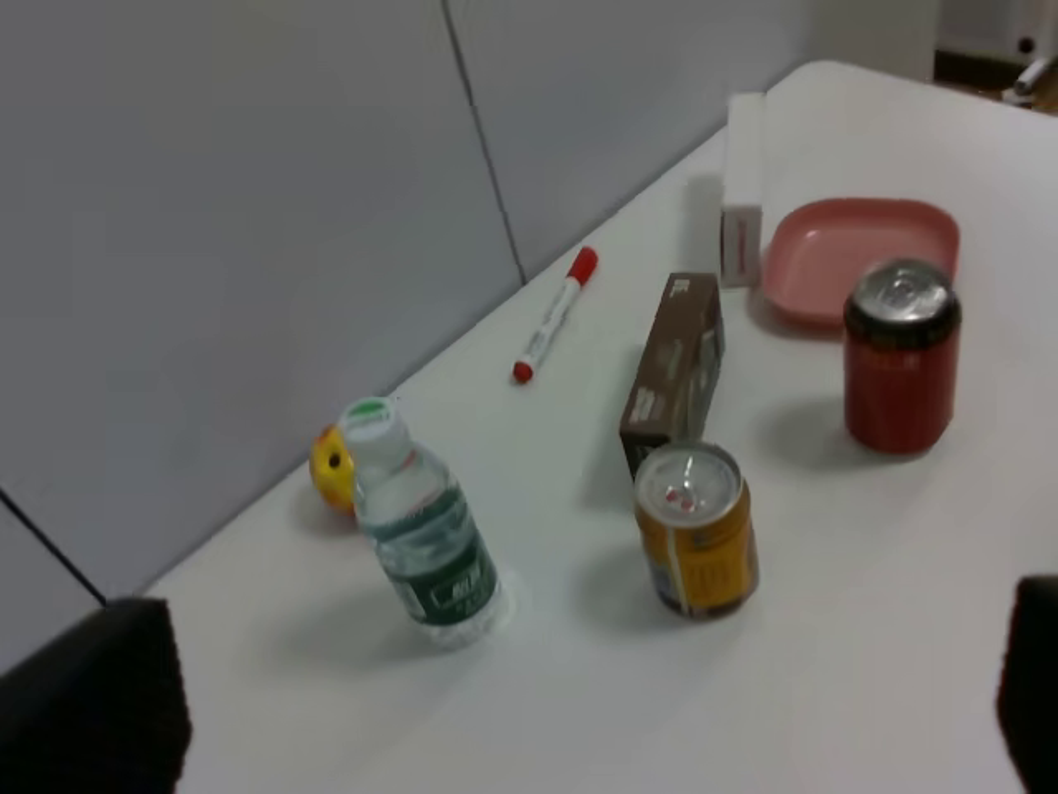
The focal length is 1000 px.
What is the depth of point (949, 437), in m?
0.543
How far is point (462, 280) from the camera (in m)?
0.682
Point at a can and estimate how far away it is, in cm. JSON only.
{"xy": [691, 492], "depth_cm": 45.4}
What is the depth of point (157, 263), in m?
0.523
